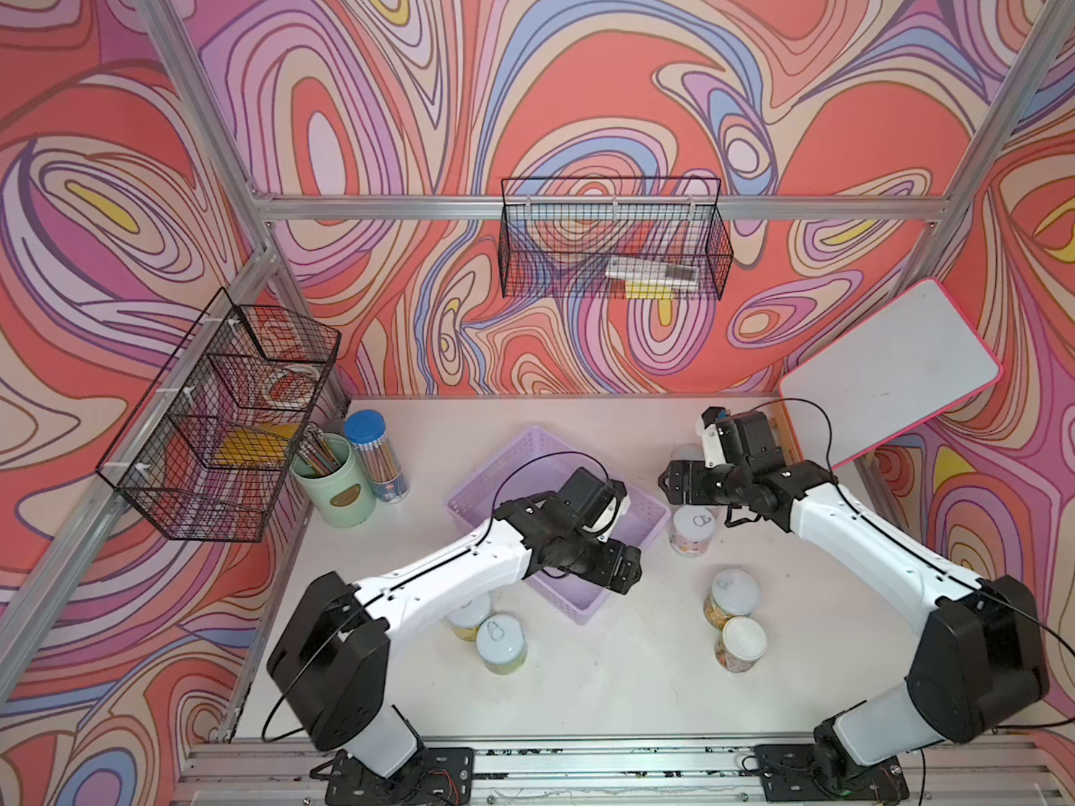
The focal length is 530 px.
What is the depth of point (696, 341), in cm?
116.1
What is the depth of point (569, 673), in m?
0.85
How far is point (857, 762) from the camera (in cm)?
63.1
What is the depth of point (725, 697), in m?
0.83
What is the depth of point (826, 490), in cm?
59.2
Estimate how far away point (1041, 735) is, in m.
0.75
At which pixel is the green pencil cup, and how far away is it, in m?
(327, 469), 0.939 m
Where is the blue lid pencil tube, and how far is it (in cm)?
(367, 430), 90.6 cm
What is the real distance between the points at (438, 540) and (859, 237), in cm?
92.9
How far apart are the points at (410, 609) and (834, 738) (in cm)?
55.1
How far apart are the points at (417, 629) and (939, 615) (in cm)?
44.7
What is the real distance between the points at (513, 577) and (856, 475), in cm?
84.0
